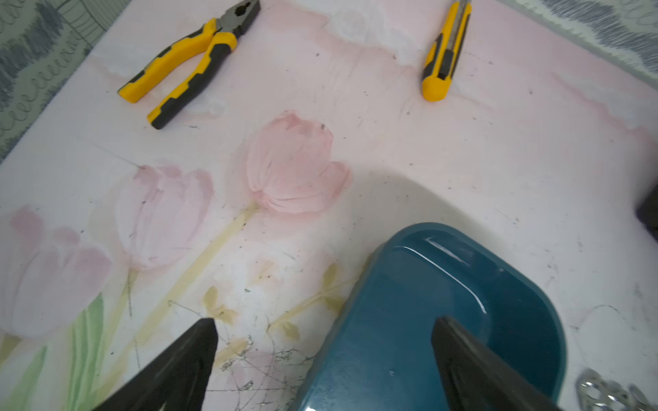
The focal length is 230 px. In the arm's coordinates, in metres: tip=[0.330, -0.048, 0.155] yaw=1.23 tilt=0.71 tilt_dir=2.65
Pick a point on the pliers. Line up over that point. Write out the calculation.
Pliers: at (213, 39)
Where the gripper would land: (308, 289)
Error right in the image ≈ -0.104 m
Error up in the image ≈ 0.242 m
Image right, in the arm's axes = (cos(yaw), sin(yaw)) = (cos(1.23), sin(1.23)) = (0.334, 0.942)
Image up, in the arm's axes = (-sin(yaw), cos(yaw)) = (-0.942, 0.334)
Move = error right * image right + error up * image up = -0.104 * (0.334, 0.942) + 0.242 * (-0.942, 0.334) = (-0.263, -0.017) m
New position = tip + move = (0.330, -0.048) + (-0.263, -0.017) = (0.067, -0.065) m
Distance to move = sqrt((-0.263)^2 + (-0.017)^2) = 0.264 m
Already lined up (within 0.02 m)? 0.264 >= 0.02, so no
